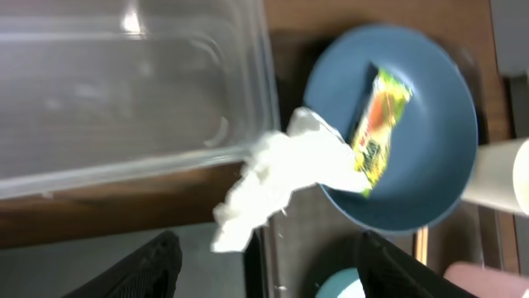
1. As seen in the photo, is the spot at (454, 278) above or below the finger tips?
below
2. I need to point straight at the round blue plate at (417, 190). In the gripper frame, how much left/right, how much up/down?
right 167 mm; down 98 mm
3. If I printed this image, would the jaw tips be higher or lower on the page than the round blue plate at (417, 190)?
lower
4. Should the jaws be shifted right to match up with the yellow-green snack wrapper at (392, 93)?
yes
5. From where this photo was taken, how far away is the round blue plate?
about 293 mm
